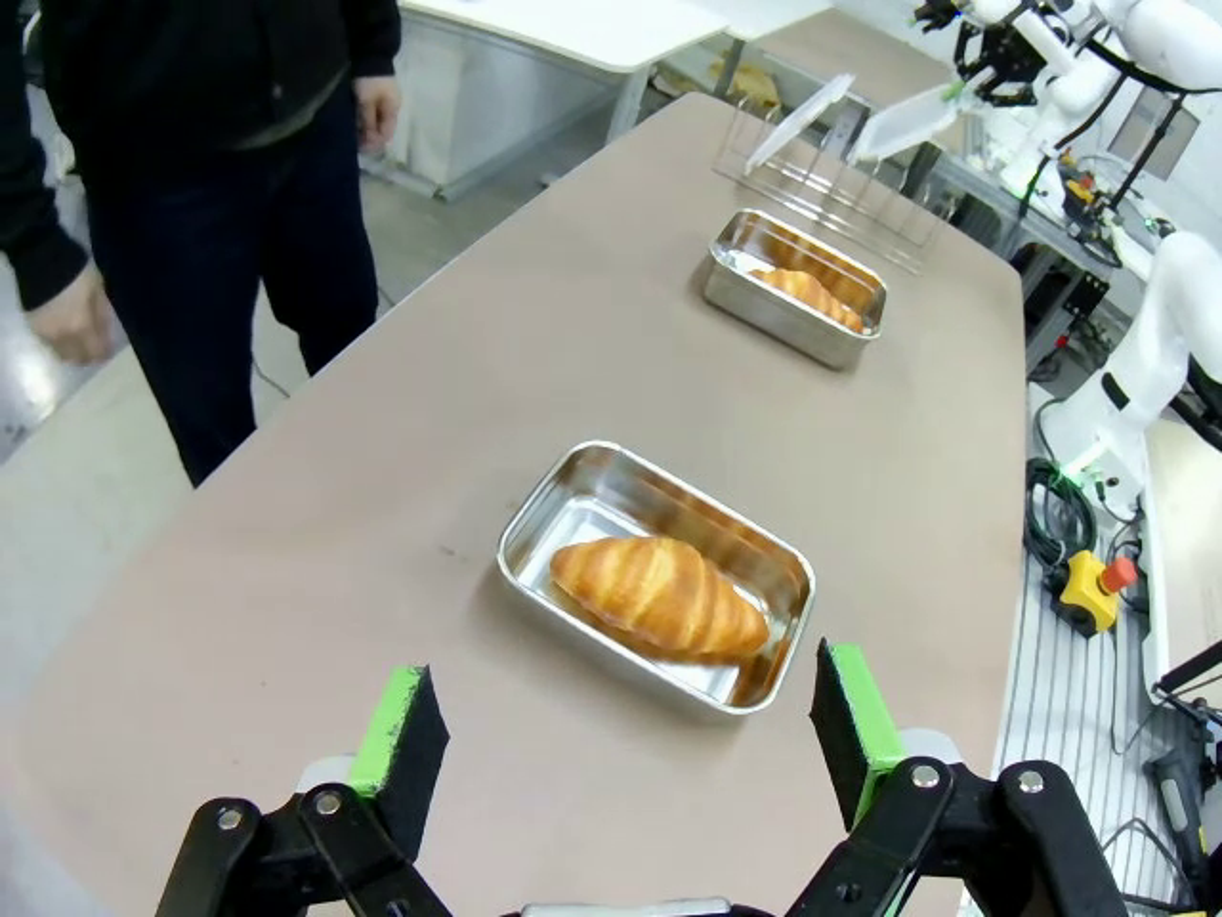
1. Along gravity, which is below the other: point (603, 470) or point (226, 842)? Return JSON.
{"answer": "point (603, 470)"}
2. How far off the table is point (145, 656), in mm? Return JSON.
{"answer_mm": 0}
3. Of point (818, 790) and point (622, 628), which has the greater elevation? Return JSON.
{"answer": "point (622, 628)"}
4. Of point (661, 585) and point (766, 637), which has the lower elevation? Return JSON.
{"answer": "point (766, 637)"}
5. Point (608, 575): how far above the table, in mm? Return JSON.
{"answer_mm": 34}
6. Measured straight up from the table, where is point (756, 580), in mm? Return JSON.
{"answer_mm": 26}
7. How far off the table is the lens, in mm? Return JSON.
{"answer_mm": 407}
